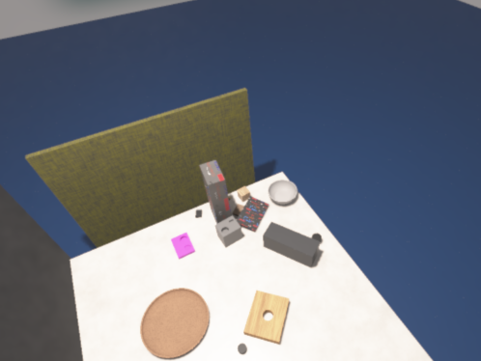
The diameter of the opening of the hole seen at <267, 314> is 3 cm.
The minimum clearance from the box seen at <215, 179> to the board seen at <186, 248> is 10 cm.
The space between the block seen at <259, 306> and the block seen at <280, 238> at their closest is 13 cm.
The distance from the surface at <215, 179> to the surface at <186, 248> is 29 cm.
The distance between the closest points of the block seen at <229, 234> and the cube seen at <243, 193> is 11 cm.
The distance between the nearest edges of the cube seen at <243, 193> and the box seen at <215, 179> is 6 cm.
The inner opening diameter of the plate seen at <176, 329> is 19 cm.
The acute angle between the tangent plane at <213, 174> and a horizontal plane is 0°.
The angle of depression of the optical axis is 47°.
